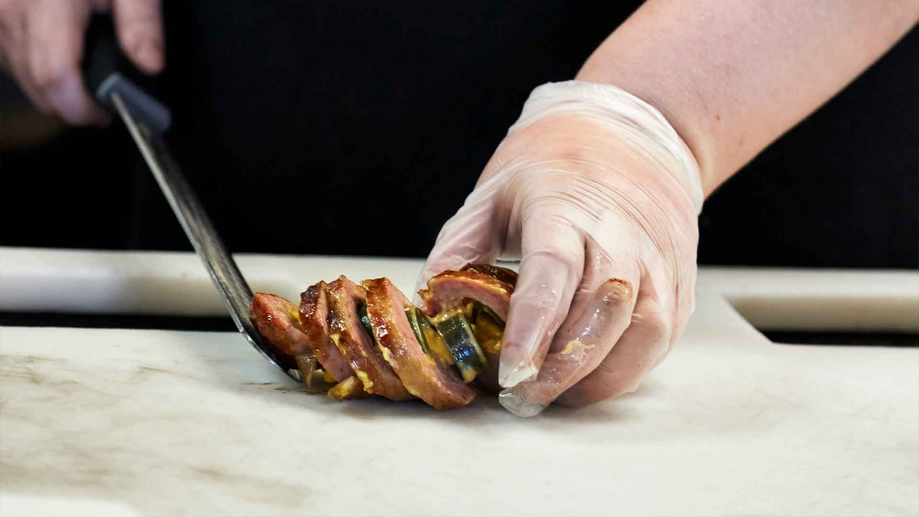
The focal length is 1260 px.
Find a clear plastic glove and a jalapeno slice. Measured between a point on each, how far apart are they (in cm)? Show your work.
Clear plastic glove: pixel (585, 244), depth ≈ 47.7 cm
Jalapeno slice: pixel (461, 344), depth ≈ 46.2 cm
Difference across the image ≈ 6.0 cm
Depth difference = 47.7 − 46.2 = 1.5 cm
Distance = √(difference across the image² + depth difference²) = √(6.0² + 1.5²) = 6.2 cm
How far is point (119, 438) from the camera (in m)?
0.42
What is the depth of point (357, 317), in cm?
46.5
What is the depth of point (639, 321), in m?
0.47
